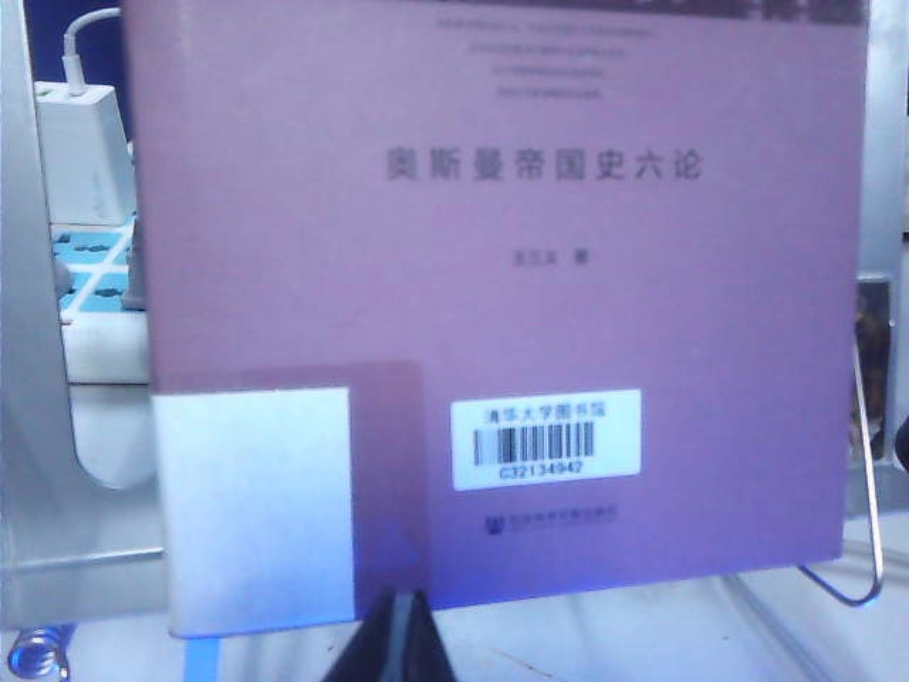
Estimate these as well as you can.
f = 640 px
> Is the closest approach of the TCP's axis to the purple book located at (496,283) within 1.4 cm? Answer yes or no.
no
> What's the approach distance from the fingertips to the purple book located at (496,283)? Answer in centimeters. Leave out the unit.
5.2
